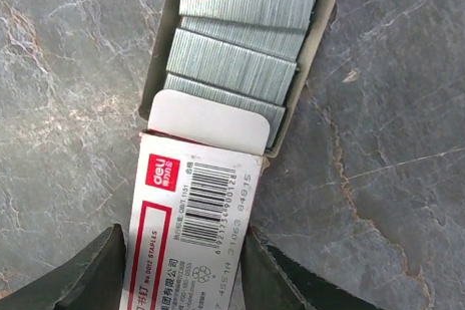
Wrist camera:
Tell me how far into the scene the thin pin at 221,64 sits, measured from the camera. Use cm. No need to be exact. Just the number.
12
What lateral correction lines the TCP up with the thin pin at 221,64? Use cm. No need to be exact. Just the number. Count right as positive.
1
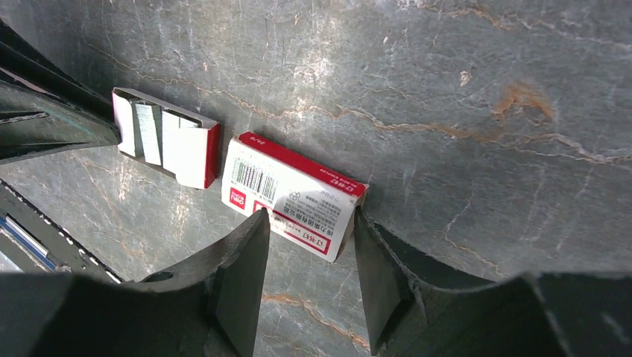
Tell me how far into the scene the box at 275,180 sits, measured from the camera. Use cm. No need to be exact. Just the number.
15
